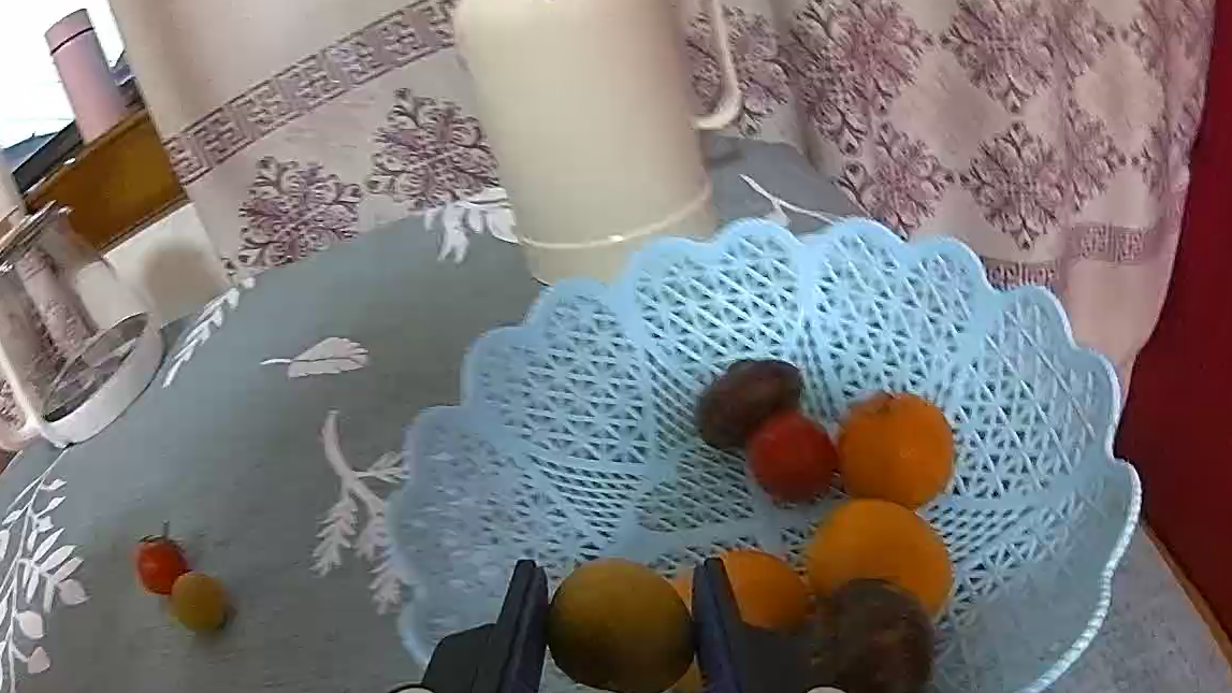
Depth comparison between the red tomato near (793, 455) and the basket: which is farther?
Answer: basket
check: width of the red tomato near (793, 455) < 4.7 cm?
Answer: Yes.
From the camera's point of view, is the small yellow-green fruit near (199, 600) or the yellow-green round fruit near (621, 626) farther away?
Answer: small yellow-green fruit
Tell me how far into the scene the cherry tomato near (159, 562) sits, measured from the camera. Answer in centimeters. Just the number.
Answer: 26
